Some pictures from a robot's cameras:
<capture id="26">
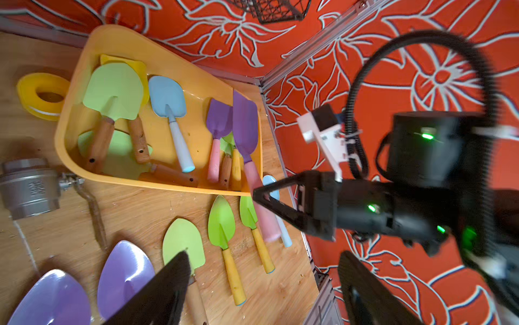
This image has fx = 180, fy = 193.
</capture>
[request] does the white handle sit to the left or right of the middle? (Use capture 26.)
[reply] Left.
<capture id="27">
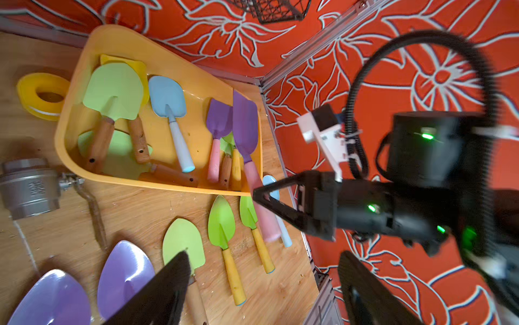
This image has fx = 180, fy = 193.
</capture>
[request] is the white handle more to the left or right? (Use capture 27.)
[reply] Left.
